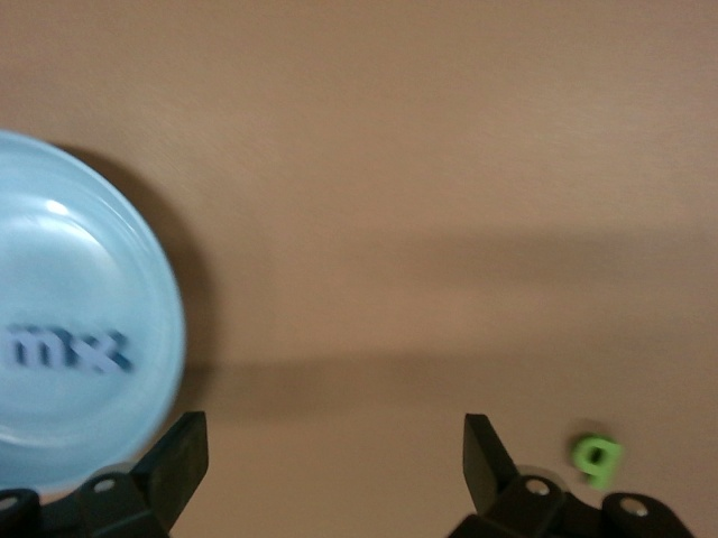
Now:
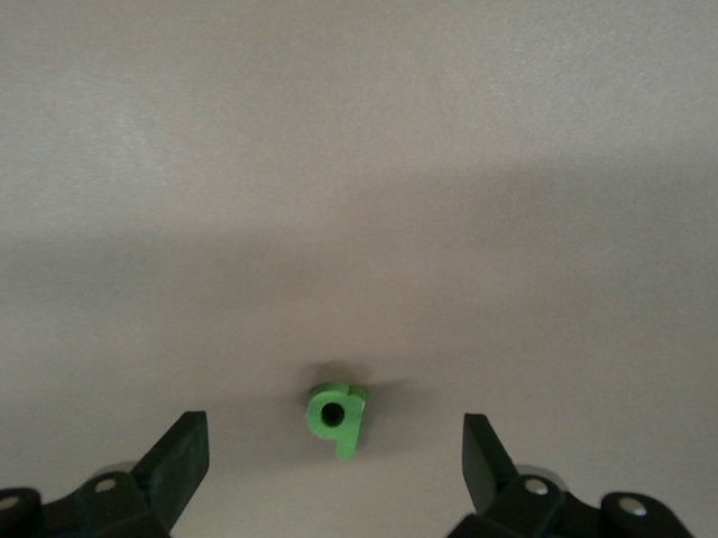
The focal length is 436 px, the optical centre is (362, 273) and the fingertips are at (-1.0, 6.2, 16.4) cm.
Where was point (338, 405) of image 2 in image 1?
[599, 448]
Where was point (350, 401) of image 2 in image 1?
[609, 447]
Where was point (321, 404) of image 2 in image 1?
[588, 447]
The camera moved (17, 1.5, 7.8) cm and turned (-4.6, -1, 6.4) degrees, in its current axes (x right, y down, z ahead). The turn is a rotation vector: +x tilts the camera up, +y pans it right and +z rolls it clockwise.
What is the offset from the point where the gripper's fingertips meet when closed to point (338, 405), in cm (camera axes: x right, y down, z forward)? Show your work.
Same point in image 1: (599, 448)
Lens distortion: small
Without the rotation = (599, 448) rotated by (4.6, 1, -6.4) degrees = (619, 383)
Parallax in x = 619 - 338 = 281 px
Pixels from centre = 619 - 362 = 257 px
Depth = (focal length · move right - pixels from centre · move ahead) / parallax = (436 · 17 - 257 · 7.8) / 281 = (7412 - 2004.6) / 281 = 5407.4 / 281 = 19.2 cm
Right of the camera = (x - centre x) · depth / focal length = (338 - 362) · 19.2 / 436 = -1.1 cm
Down from the camera = (y - centre y) · depth / focal length = (405 - 273) · 19.2 / 436 = 5.8 cm
From the fingertips = (right, down, depth) - fingertips = (-1.1, 5.8, 19.2) - (-1.0, 6.2, 16.4) = (-0.1, -0.4, 2.8) cm
Between the fingers? no
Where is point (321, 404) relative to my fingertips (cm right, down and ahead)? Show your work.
Same point in image 1: (588, 447)
Lens distortion: small
Without the rotation = (588, 447) rotated by (4.6, 1, -6.4) degrees = (608, 383)
Parallax in x = 608 - 321 = 287 px
Pixels from centre = 608 - 362 = 246 px
Depth = (focal length · move right - pixels from centre · move ahead) / parallax = (436 · 17 - 246 · 7.8) / 287 = (7412 - 1918.8) / 287 = 5493.2 / 287 = 19.1 cm
Right of the camera = (x - centre x) · depth / focal length = (321 - 362) · 19.1 / 436 = -1.8 cm
Down from the camera = (y - centre y) · depth / focal length = (404 - 273) · 19.1 / 436 = 5.7 cm
From the fingertips = (right, down, depth) - fingertips = (-1.8, 5.7, 19.1) - (-1.0, 6.2, 16.4) = (-0.8, -0.5, 2.7) cm
Between the fingers? no
